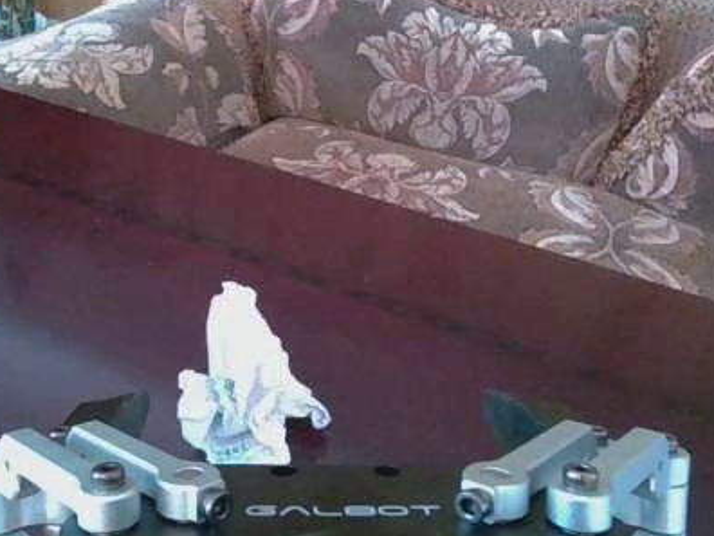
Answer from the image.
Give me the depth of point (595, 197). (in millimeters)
~1176 millimetres
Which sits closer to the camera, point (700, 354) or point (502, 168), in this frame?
Point (700, 354)
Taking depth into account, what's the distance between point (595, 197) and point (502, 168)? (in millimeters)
~158 millimetres
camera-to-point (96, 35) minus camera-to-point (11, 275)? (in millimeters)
~765 millimetres
